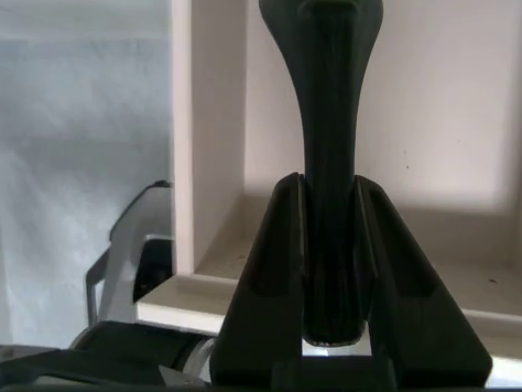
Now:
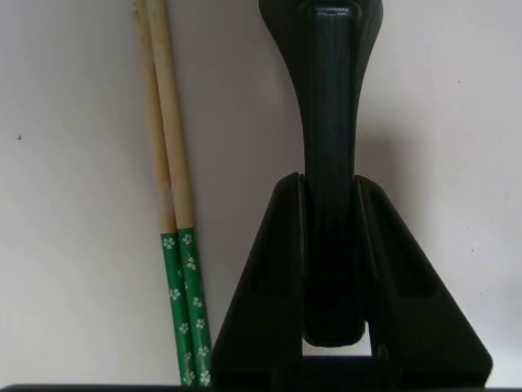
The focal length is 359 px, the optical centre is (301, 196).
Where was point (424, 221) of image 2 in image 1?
[423, 93]
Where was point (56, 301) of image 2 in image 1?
[281, 116]
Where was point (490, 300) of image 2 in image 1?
[445, 125]
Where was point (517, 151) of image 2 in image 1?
[462, 68]
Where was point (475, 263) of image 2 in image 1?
[441, 110]
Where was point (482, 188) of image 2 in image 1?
[447, 81]
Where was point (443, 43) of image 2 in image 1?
[438, 24]
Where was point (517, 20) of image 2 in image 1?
[468, 17]
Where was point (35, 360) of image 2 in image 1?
[269, 139]
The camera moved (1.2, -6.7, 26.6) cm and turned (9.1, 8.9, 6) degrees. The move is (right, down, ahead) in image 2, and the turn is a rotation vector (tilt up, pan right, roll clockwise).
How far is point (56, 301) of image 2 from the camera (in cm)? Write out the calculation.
Match in image 1: (281, 116)
Lens distortion: small
With the camera's turn undone = (281, 116) rotated by (-9.1, -8.9, -6) degrees = (220, 179)
Shift in x = 220 - 56 = 164 px
Pixels from centre = 220 - 301 = -81 px
Depth = (focal length · move right - pixels from centre · move ahead) / shift = (359 · 1.2 - (-81) · 26.6) / 164 = (430.8 - (-2154.6)) / 164 = 2585.4 / 164 = 15.8 cm
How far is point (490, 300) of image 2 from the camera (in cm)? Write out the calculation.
Match in image 1: (445, 125)
Lens distortion: small
With the camera's turn undone = (445, 125) rotated by (-9.1, -8.9, -6) degrees = (377, 174)
Shift in y = 174 - 300 = -126 px
Pixels from centre = 174 - 196 = -22 px
Depth = (focal length · move down - pixels from centre · move ahead) / shift = (359 · (-6.7) - (-22) · 26.6) / (-126) = (-2405.3 - (-585.2)) / (-126) = -1820.1 / (-126) = 14.4 cm
